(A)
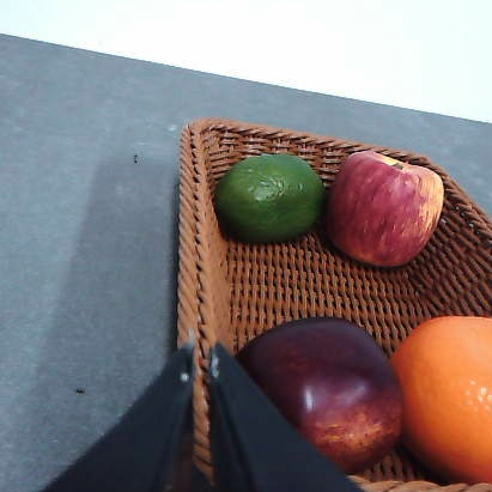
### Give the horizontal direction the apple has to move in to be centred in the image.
left

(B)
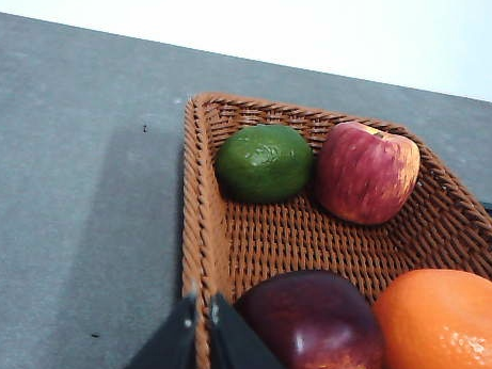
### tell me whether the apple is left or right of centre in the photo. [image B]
right

